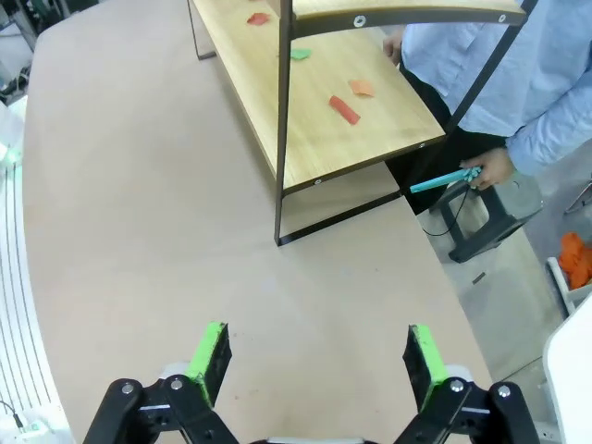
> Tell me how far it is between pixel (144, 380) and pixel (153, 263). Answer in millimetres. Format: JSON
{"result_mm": 162}
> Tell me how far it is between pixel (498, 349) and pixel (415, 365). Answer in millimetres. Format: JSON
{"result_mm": 1495}
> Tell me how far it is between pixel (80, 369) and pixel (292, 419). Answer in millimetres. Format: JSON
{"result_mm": 303}
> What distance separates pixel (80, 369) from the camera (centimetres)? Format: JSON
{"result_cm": 37.4}
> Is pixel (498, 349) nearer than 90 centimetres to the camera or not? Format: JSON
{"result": false}
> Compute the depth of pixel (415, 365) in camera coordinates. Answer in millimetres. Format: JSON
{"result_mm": 116}
